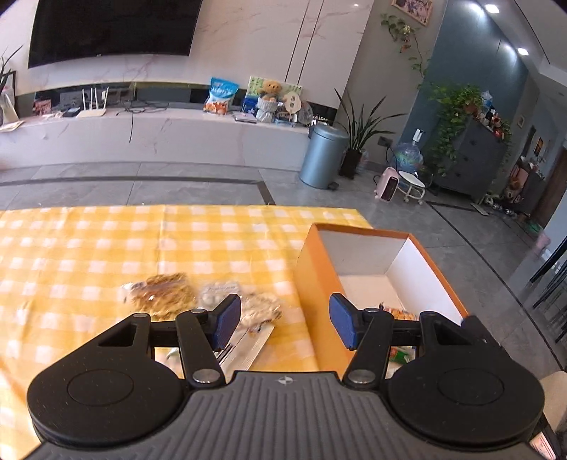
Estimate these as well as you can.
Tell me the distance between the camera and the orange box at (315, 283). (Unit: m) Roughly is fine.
0.4 meters.
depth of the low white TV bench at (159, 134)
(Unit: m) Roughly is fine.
1.4 meters.
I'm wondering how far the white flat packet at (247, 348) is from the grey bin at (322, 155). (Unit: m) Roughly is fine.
1.5 meters.
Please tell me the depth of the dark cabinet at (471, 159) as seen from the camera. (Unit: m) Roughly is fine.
2.3 meters.
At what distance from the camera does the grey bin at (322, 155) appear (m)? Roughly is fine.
1.6 meters.
